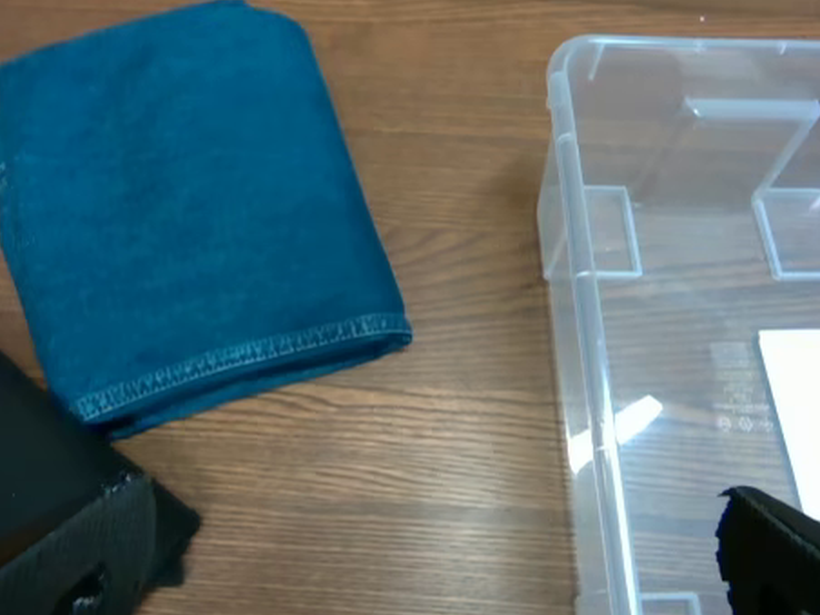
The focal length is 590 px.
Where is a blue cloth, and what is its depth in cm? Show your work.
Position in the image: (196, 258)
Endpoints: (9, 269), (348, 157)
Size in the image = √((348 − 9)² + (269 − 157)²) = 357 px
Real size ≈ 22.5 cm
Depth = focal length × real size / size in the image = 590 × 22.5 / 357 = 37.2 cm
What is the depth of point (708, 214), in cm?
44.9
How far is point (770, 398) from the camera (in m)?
0.392
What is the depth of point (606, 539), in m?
0.232
